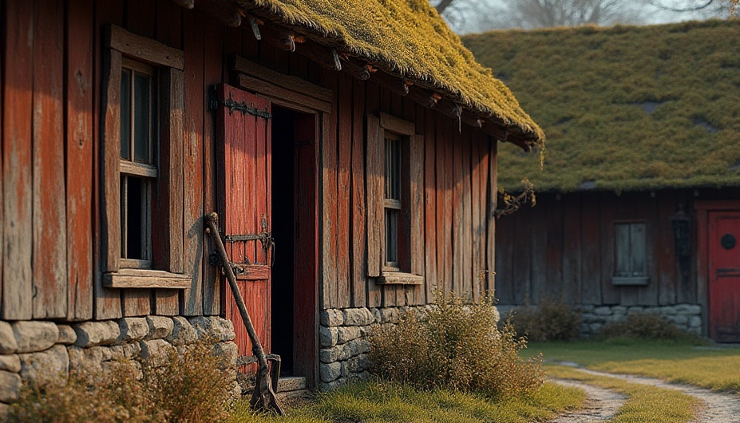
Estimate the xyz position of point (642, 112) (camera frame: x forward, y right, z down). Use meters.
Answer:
(22.73, 6.08, -2.22)

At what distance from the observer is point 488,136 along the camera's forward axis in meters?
14.5

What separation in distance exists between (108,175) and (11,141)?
0.91 meters

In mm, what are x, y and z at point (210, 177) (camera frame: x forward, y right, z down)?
(8458, -1292, -275)

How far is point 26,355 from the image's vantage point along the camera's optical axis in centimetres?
627

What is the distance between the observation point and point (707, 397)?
12.1 metres

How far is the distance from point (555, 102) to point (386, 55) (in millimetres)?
15041

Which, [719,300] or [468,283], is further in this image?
[719,300]

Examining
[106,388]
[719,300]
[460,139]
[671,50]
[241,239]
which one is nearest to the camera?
[106,388]

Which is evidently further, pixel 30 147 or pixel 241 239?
pixel 241 239

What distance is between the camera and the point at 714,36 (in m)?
24.4

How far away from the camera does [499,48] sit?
87.1ft

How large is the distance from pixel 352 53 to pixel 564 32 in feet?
60.5

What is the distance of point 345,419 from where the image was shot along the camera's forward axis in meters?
9.05

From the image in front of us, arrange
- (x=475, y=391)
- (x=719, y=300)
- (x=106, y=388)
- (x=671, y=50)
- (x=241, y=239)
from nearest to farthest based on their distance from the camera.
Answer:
(x=106, y=388), (x=241, y=239), (x=475, y=391), (x=719, y=300), (x=671, y=50)

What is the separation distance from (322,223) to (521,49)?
1730 cm

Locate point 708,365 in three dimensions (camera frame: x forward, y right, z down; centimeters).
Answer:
(1563, 522, 237)

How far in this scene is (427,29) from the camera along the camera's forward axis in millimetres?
13422

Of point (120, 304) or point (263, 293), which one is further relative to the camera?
point (263, 293)

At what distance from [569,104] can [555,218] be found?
3.21 metres

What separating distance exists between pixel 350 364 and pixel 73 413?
15.6 feet

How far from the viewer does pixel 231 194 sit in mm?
8699

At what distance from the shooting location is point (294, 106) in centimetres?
970
